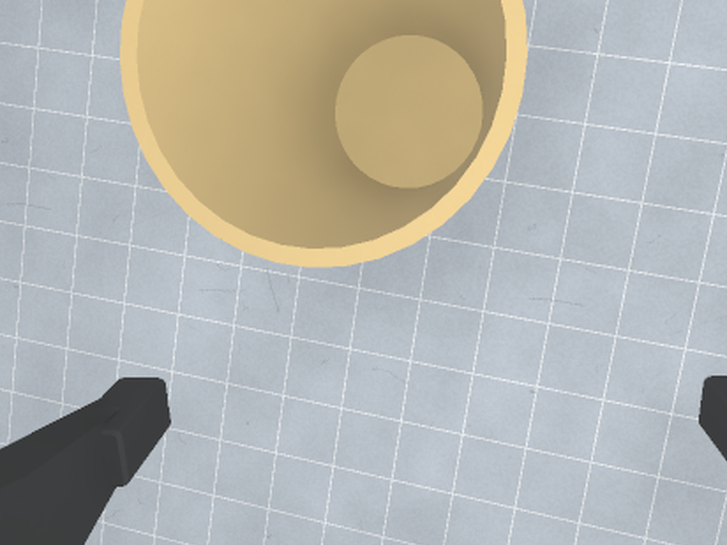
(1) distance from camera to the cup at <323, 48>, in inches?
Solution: Approximately 6.2 inches.
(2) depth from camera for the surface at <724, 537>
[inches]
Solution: Approximately 6.5 inches.
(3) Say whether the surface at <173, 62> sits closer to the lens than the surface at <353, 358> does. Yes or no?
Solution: Yes.
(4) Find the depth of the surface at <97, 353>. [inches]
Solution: Approximately 8.2 inches.
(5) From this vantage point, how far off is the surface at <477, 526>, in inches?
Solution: Approximately 7.2 inches.
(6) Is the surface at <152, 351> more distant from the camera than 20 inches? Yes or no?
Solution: No.
